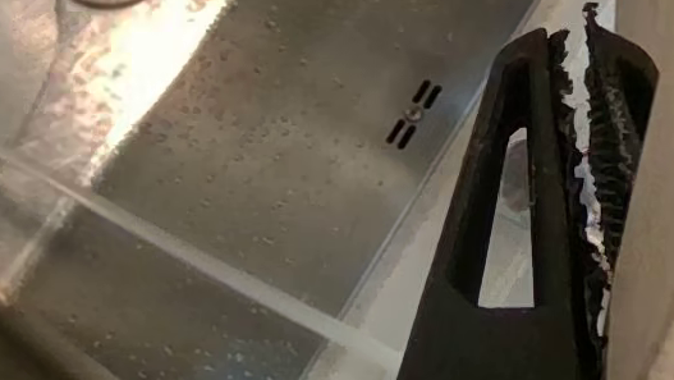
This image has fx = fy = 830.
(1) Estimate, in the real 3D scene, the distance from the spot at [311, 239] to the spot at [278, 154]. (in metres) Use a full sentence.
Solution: Taking depth into account, the spot at [311, 239] and the spot at [278, 154] are 0.063 m apart.
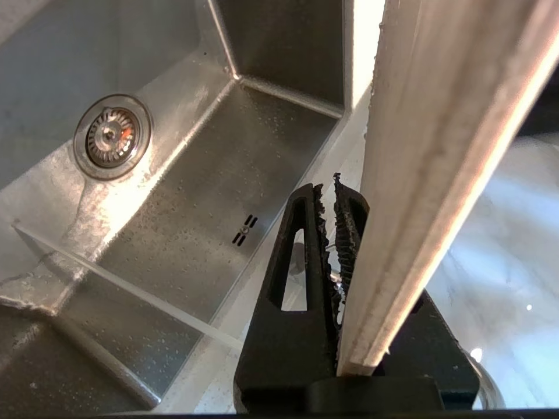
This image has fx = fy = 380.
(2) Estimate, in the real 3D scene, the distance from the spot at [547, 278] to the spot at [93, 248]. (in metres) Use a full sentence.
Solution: Taking depth into account, the spot at [547, 278] and the spot at [93, 248] are 0.671 m apart.
